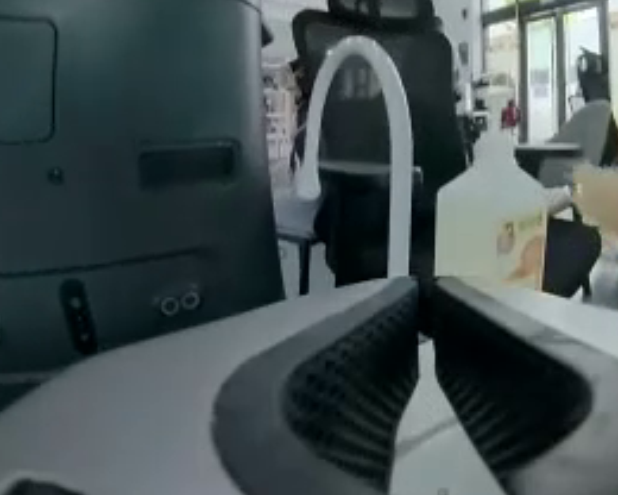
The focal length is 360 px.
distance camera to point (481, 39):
5.2 m
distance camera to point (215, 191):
0.5 m
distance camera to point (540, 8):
3.9 m
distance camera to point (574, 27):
3.6 m
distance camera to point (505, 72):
4.9 m
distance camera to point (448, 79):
0.9 m
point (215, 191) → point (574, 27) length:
5.9 m
